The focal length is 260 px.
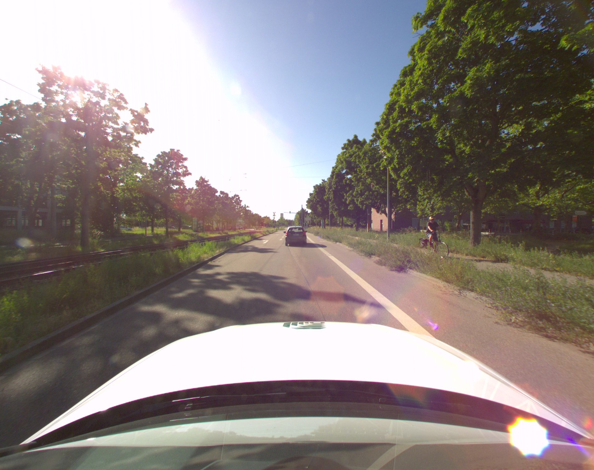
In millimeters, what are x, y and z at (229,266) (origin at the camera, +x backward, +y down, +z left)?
(-10164, 1198, 2640)

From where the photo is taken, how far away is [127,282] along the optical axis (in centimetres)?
655

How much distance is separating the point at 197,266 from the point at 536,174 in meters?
16.0

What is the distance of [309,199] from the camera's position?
61.4m

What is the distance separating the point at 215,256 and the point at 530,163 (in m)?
14.9

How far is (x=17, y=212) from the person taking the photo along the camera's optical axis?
1536 inches

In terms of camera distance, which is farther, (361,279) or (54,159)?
(54,159)

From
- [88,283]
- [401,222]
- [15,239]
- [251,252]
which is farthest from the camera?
[401,222]

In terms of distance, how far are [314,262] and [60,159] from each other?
16.9 meters

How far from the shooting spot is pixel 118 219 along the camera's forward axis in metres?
46.4

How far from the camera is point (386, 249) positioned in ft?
33.1

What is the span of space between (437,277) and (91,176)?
21104mm

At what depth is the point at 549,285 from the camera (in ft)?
12.3

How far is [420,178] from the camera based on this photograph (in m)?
13.4

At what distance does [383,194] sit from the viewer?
22880mm

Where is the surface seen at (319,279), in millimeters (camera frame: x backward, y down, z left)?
(-7221, 1233, -632)

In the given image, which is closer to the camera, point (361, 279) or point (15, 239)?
point (361, 279)

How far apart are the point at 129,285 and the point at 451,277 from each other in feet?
25.3

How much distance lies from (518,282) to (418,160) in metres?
8.28

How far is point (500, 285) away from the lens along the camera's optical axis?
14.7ft

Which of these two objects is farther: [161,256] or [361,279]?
[161,256]

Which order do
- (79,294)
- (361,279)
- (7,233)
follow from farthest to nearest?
1. (7,233)
2. (361,279)
3. (79,294)

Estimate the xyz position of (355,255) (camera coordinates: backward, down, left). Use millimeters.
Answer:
(-12911, 989, -2968)
